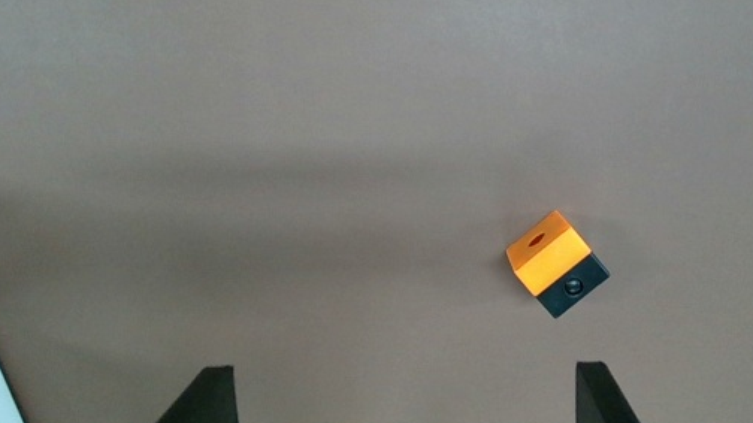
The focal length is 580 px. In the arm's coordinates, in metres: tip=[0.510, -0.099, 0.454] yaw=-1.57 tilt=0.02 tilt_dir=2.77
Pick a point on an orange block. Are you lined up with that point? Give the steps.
Orange block: at (556, 262)
Spot straight below the gripper: (433, 157)
Gap right in the image ≈ 0.119 m
Gap up in the image ≈ -0.095 m
Image right, in the arm's axes = (cos(yaw), sin(yaw)) = (cos(-1.57), sin(-1.57)) = (0.001, -1.000)
Image up, in the arm's axes = (-sin(yaw), cos(yaw)) = (1.000, 0.001)
Move = gap right × image right + gap up × image up = 0.119 × (0.001, -1.000) + (-0.095) × (1.000, 0.001) = (-0.095, -0.119) m
Target = tip + move = (0.510, -0.099) + (-0.095, -0.119) = (0.415, -0.218) m
Length of the move = √((-0.095)² + (-0.119)²) = 0.152 m
Lined up (within 0.02 m)? 0.152 ≥ 0.02, so no
